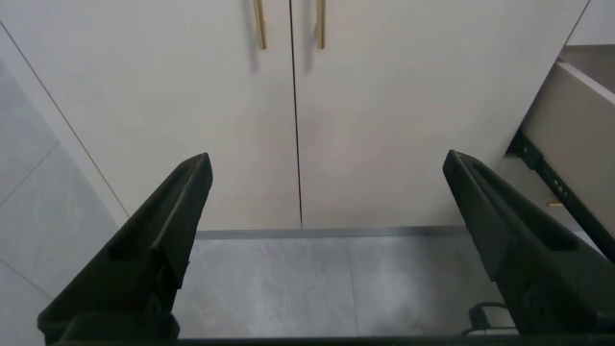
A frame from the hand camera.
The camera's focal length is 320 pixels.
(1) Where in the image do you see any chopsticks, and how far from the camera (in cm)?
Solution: I can't spot any chopsticks.
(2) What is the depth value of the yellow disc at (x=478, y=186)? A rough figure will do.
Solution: I can't see the yellow disc here.
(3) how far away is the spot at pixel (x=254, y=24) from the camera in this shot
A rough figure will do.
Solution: 43 centimeters
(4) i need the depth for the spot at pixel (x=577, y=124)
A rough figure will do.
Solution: 47 centimeters
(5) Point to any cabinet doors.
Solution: (x=302, y=106)
